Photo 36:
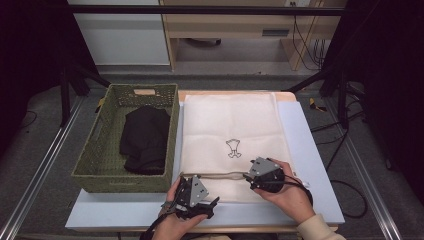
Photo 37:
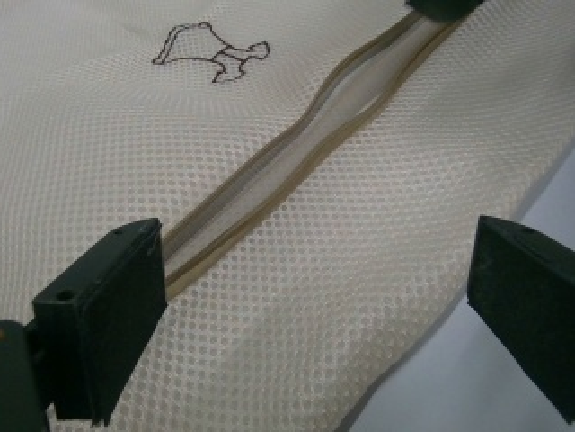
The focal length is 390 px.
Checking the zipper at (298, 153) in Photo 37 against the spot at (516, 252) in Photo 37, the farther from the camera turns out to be the zipper at (298, 153) in Photo 37.
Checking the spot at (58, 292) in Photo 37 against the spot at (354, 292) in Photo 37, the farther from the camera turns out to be the spot at (354, 292) in Photo 37.
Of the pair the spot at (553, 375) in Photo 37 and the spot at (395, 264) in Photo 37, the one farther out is the spot at (395, 264) in Photo 37.
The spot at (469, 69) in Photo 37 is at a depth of 8 inches.
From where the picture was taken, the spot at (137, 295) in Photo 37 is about 3 inches away.
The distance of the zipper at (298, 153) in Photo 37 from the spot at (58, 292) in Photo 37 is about 5 inches.
